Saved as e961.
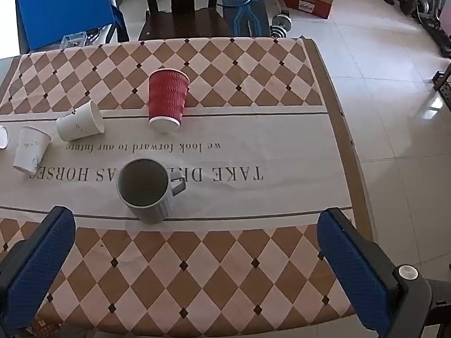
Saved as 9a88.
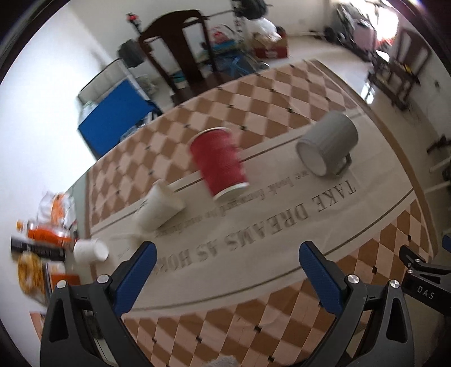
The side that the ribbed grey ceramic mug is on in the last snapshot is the right.
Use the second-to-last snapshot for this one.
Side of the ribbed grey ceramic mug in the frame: left.
